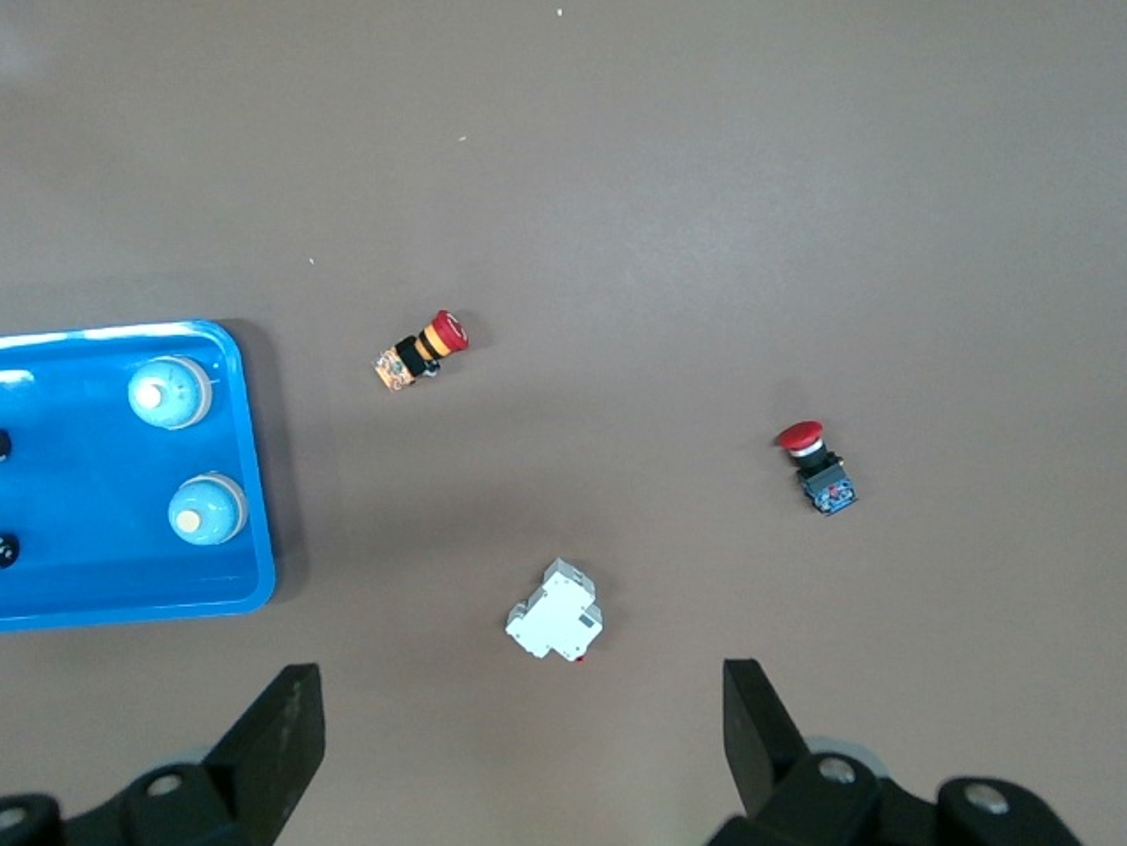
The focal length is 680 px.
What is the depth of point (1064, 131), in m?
0.556
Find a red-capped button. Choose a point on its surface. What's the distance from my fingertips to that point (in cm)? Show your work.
Where the fingertips would meet: pixel (522, 674), depth: about 16.4 cm
Red-capped button: pixel (803, 432), depth: about 57.7 cm
Ahead = object depth - fingertip depth = 57.7 - 16.4 = 41.3 cm
Right of the fingertips: about 21.1 cm
Down from the fingertips: about -5.4 cm
Straight-line distance = sqrt(ahead^2 + right^2 + down^2) = sqrt(41.3^2 + 21.1^2 + (-5.4)^2) = 46.7 cm
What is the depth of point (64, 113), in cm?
57.3
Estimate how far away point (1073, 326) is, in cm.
58.2
